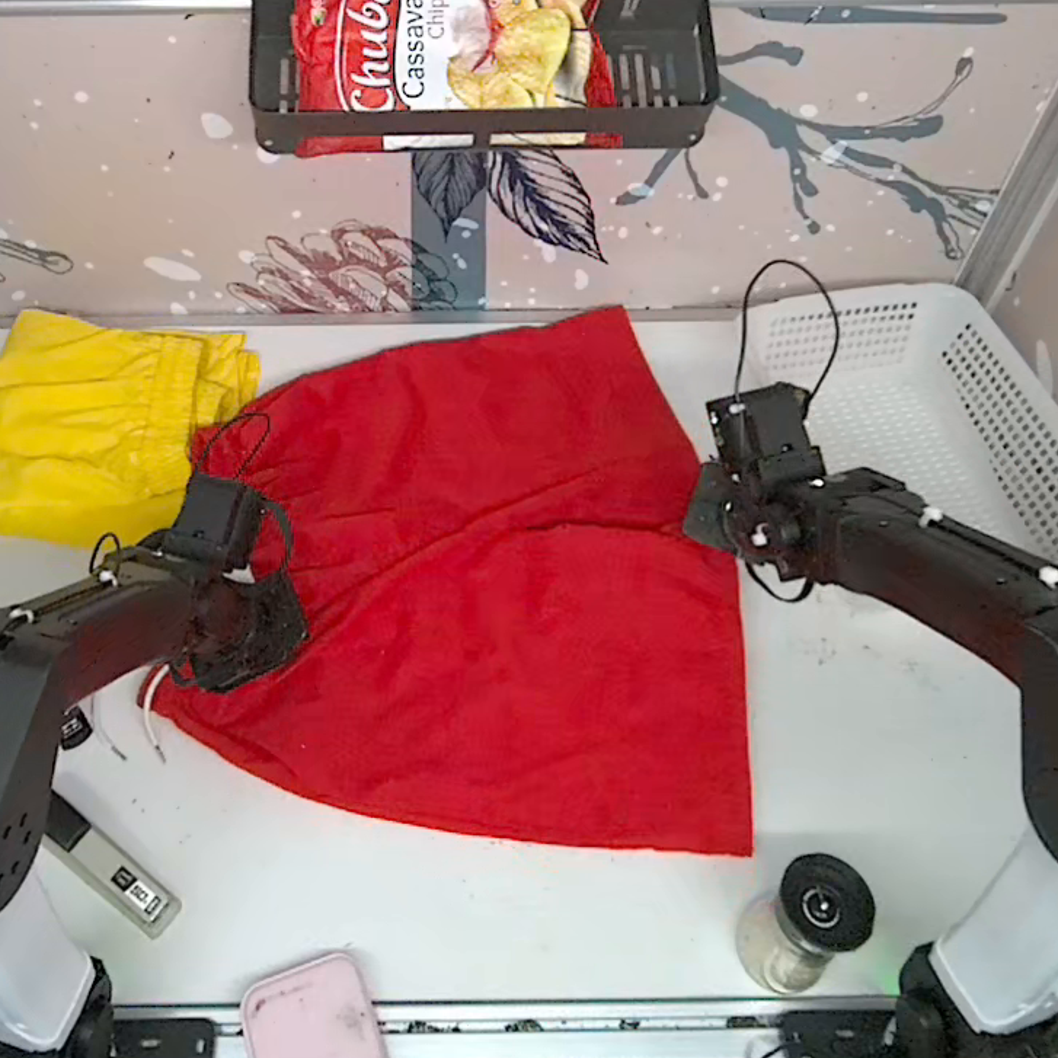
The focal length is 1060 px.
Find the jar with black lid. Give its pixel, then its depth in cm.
(818, 908), 71.3 cm
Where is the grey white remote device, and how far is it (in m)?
(101, 865), 0.805 m
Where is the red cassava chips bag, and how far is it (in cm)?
(408, 42), 91.4 cm
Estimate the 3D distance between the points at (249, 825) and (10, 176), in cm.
71.6
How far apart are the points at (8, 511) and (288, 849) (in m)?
0.434
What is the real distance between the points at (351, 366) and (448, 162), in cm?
24.9
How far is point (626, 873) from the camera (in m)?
0.851
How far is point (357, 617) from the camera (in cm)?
95.9
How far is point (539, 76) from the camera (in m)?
0.911
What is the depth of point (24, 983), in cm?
58.1
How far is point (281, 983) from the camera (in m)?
0.760
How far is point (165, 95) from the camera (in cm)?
107.4
